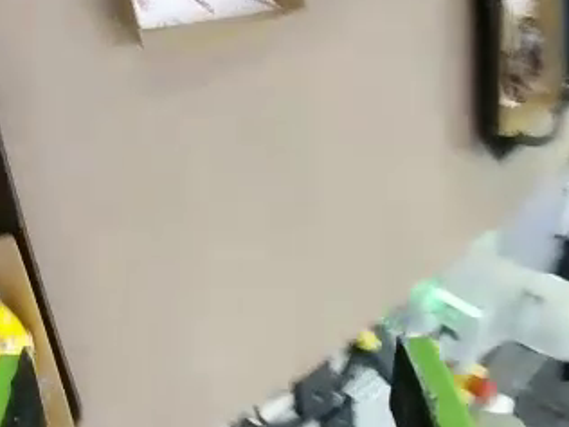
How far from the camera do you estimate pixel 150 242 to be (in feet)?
1.393

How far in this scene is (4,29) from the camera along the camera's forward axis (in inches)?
12.38

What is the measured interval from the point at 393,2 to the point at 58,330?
369 millimetres

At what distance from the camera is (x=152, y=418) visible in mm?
474

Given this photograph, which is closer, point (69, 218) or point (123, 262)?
point (69, 218)

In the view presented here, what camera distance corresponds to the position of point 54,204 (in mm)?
367

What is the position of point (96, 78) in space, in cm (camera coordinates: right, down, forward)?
(-10.9, -7.8, 36.2)

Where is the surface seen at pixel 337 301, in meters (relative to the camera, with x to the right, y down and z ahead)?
(0.049, 0.080, 0.588)

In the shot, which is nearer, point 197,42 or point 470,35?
point 197,42

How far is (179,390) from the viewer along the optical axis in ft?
1.590

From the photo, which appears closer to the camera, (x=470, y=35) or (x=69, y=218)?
(x=69, y=218)

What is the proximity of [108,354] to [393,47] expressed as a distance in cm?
33.8

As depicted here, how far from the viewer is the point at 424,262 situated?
2.211 feet

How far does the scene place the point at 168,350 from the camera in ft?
1.524

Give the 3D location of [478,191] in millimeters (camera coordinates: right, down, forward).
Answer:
(219, -22, 717)

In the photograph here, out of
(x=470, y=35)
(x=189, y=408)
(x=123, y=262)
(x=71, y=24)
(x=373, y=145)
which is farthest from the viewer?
(x=470, y=35)

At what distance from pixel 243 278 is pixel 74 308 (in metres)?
0.142

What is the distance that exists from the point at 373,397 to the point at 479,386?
0.243 meters

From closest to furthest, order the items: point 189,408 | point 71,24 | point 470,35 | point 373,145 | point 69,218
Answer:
point 71,24 < point 69,218 < point 189,408 < point 373,145 < point 470,35

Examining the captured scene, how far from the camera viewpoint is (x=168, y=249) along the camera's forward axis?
17.16 inches

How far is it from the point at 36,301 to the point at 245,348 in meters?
0.204

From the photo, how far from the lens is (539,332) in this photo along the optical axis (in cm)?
90.6

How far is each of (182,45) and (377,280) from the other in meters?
0.322
